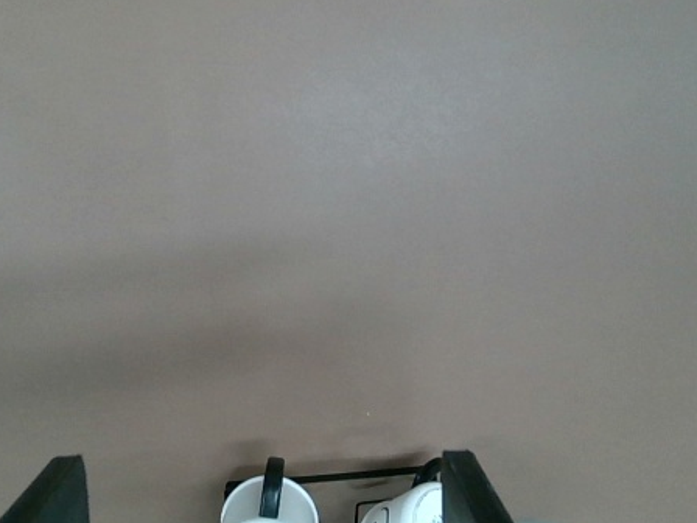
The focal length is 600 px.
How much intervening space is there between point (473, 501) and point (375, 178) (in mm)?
500

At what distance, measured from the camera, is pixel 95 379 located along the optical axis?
61.8 cm

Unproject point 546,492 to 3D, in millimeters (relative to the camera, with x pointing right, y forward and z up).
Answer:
(213, 671, -250)

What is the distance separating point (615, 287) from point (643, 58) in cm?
23.1

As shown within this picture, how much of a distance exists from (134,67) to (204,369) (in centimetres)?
31.4

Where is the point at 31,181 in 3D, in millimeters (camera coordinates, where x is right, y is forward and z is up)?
(-320, 583, 81)

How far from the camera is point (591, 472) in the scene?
672 millimetres

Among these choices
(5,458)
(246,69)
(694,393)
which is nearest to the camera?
(246,69)

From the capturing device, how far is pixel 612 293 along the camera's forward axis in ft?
2.109

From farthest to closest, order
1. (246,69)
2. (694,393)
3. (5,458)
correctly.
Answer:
(694,393) → (5,458) → (246,69)

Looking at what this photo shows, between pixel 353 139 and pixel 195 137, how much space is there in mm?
158

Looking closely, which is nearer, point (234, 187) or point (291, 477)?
point (234, 187)

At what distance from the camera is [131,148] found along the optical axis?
586mm

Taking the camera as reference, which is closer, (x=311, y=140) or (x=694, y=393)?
(x=311, y=140)

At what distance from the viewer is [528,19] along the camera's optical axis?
594 mm

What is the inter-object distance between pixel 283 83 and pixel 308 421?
1.148 feet

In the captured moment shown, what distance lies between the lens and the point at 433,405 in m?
0.648

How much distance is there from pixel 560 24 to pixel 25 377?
2.143ft

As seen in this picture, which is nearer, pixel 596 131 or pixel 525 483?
pixel 596 131

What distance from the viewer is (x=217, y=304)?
0.616 m

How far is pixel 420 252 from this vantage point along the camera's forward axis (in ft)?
2.042

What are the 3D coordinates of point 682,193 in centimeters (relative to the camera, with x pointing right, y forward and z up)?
(33.8, 63.2, 6.9)

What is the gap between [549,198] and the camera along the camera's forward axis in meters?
0.623
